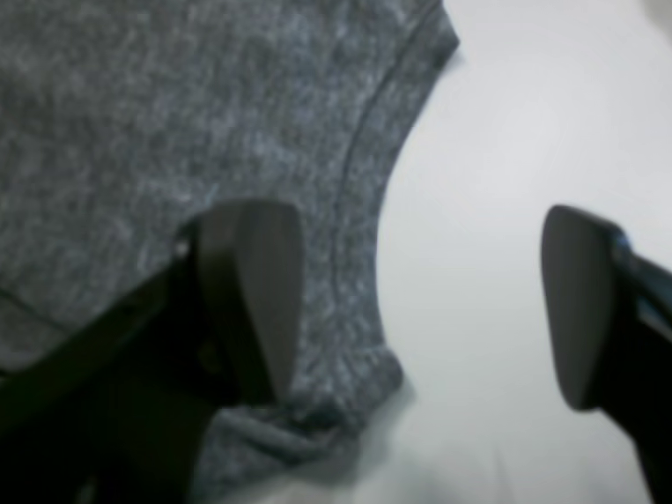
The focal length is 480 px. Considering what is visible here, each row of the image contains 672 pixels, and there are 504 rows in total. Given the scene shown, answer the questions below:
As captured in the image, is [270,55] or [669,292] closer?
[669,292]

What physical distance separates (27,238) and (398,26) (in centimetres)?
16.1

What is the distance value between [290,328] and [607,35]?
225mm

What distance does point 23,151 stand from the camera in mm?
187

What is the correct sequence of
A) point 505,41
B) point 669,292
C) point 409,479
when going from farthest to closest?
point 505,41
point 409,479
point 669,292

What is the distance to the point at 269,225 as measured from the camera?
0.297ft

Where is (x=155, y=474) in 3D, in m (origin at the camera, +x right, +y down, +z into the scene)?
(-0.026, 0.033, 0.076)

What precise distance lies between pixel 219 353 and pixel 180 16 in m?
0.17

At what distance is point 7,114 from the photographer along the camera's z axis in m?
0.19

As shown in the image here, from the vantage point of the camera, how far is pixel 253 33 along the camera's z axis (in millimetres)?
205

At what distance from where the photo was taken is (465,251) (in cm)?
19.1

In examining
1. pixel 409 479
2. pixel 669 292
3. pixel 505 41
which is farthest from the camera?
pixel 505 41

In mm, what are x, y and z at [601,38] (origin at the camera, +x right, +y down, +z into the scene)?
(129, -105, 222)

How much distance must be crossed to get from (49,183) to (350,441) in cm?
13.6

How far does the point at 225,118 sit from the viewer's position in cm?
19.7

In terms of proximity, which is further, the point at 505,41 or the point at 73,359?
the point at 505,41

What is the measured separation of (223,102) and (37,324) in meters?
0.10

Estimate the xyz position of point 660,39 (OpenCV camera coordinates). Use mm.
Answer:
(164, -109, 225)

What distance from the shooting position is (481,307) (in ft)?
0.61

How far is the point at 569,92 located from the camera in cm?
21.3

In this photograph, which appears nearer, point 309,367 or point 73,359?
point 73,359

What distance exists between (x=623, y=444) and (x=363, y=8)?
0.21 meters

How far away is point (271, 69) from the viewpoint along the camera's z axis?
20.2 centimetres
